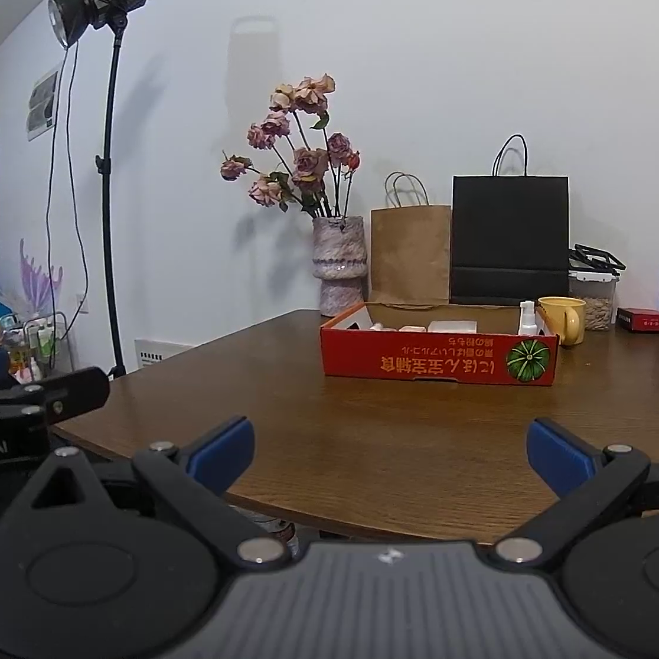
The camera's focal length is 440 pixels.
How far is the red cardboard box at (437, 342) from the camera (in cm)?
60.9
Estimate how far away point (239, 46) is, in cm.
113.1
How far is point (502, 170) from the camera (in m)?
0.983
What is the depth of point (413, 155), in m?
1.043
